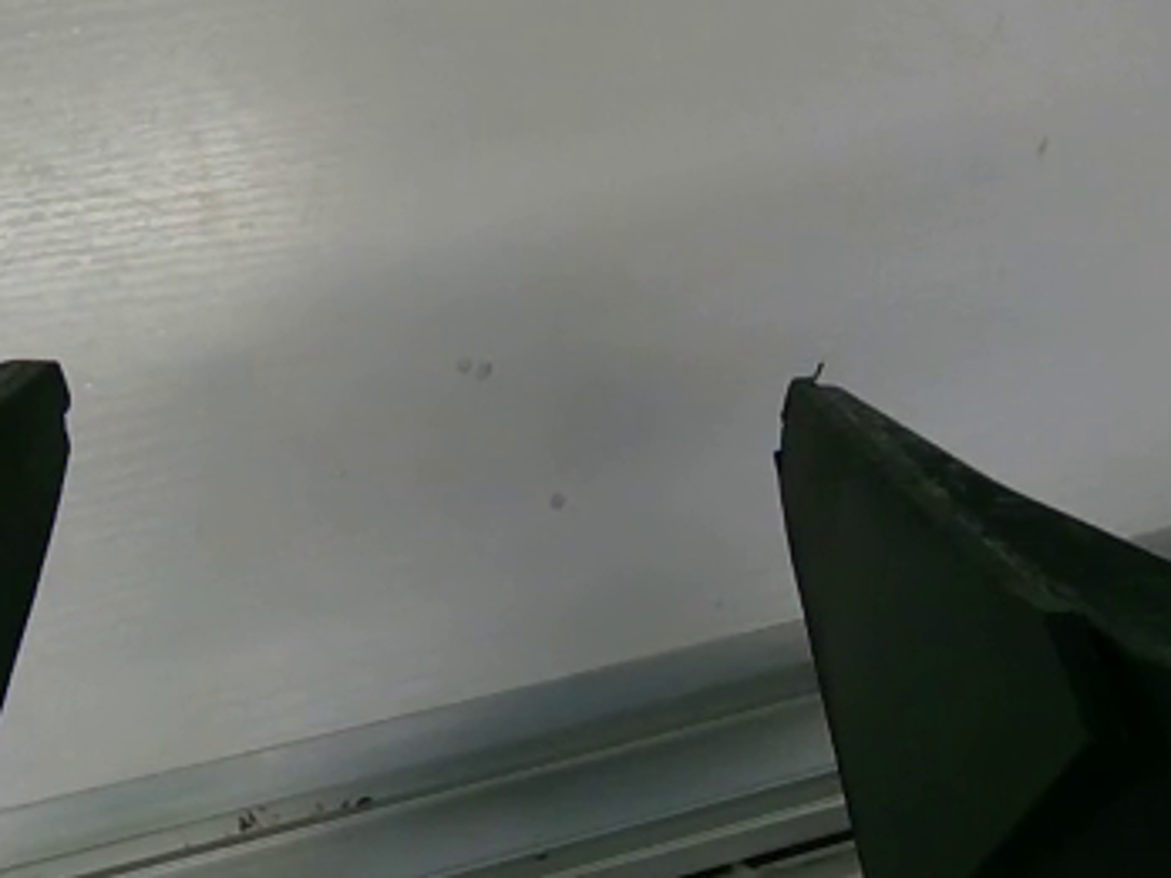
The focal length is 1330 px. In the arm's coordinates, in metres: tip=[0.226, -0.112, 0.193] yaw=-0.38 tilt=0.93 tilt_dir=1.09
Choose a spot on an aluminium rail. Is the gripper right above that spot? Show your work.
Aluminium rail: pixel (503, 785)
Spot straight below the gripper: (342, 350)
Offset right in the image ~ 0.042 m
Offset up in the image ~ -0.111 m
Image right, in the arm's axes = (cos(yaw), sin(yaw)) = (cos(-0.38), sin(-0.38)) = (0.929, -0.371)
Image up, in the arm's axes = (-sin(yaw), cos(yaw)) = (0.371, 0.929)
Move = offset right * image right + offset up * image up = 0.042 * (0.929, -0.371) + (-0.111) * (0.371, 0.929) = (-0.002, -0.119) m
New position = tip + move = (0.226, -0.112) + (-0.002, -0.119) = (0.224, -0.231) m
Distance to move = sqrt((-0.002)**2 + (-0.119)**2) = 0.119 m
Lined up (within 0.02 m)? 0.119 >= 0.02, so no
